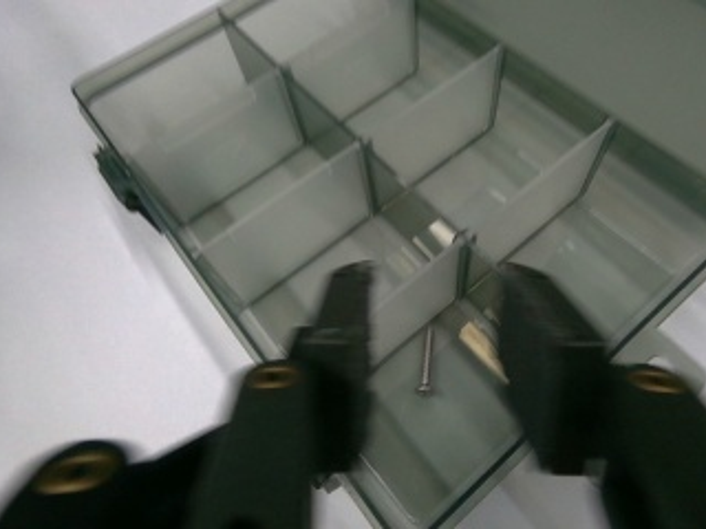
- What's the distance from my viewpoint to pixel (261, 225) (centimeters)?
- Looks like 15.2 centimeters.
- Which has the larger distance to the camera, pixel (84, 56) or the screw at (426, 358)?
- Looks like pixel (84, 56).
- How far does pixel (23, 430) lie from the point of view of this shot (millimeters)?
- I'd say 172 millimeters.
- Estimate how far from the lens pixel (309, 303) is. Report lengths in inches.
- The depth is 6.9 inches.
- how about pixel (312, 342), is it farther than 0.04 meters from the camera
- yes
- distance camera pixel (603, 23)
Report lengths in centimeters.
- The camera is 21.3 centimeters from pixel (603, 23).
